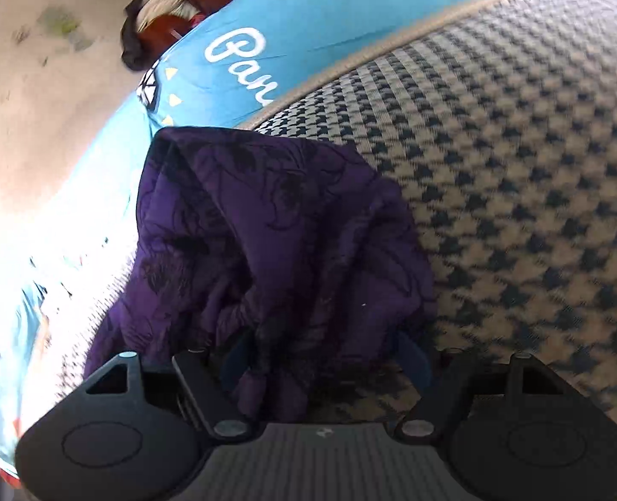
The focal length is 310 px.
hey which is further back, point (584, 233) or point (521, 60)
Reply in plain English. In terms of distance to the camera, between point (584, 233) and point (521, 60) the larger belongs to point (521, 60).
Which of these two is further from the camera: point (482, 476), point (256, 54)? Reply in plain English. Looking at point (482, 476) and point (256, 54), the one further back is point (256, 54).
Depth to point (117, 191), please. Reply in plain English. In this image, the depth of point (117, 191) is roughly 65.2 cm.
